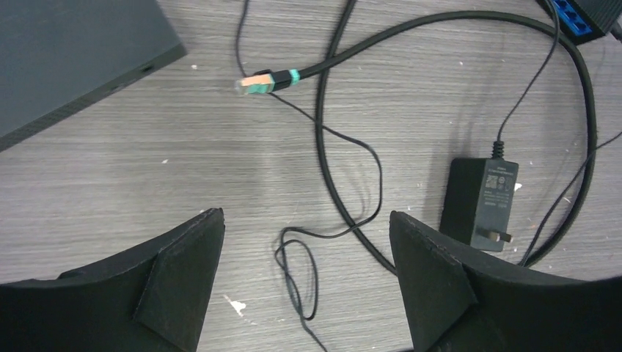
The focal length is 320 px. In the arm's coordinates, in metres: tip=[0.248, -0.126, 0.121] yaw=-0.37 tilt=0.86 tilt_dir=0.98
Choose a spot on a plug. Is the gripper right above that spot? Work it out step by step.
Plug: pixel (483, 176)
Spot straight below the gripper: (275, 194)
Error right in the image: about 0.156 m
Error up in the image: about 0.015 m
Image right, in the arm's axes = (cos(yaw), sin(yaw)) = (cos(-0.37), sin(-0.37)) = (0.932, -0.362)
Image up, in the arm's axes = (-sin(yaw), cos(yaw)) = (0.362, 0.932)
Move = error right * image right + error up * image up = 0.156 * (0.932, -0.362) + 0.015 * (0.362, 0.932) = (0.151, -0.042) m
New position = tip + move = (0.248, -0.126) + (0.151, -0.042) = (0.399, -0.168) m
Length of the move = sqrt(0.151^2 + (-0.042)^2) = 0.157 m
Lined up (within 0.02 m)? 0.157 >= 0.02, so no
